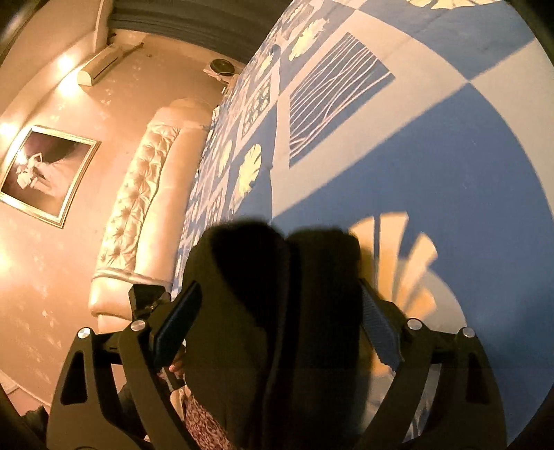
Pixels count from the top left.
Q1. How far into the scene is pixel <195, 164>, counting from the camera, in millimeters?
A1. Looks like 1447 mm.

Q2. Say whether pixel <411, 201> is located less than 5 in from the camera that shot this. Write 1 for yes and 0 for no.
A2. 1

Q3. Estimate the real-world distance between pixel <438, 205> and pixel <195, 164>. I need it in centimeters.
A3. About 158.1 cm apart.

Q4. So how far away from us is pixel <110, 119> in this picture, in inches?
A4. About 58.1 in.

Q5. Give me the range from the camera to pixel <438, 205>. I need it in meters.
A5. 0.085 m.

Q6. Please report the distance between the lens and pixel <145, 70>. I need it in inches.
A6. Roughly 70.5 in.

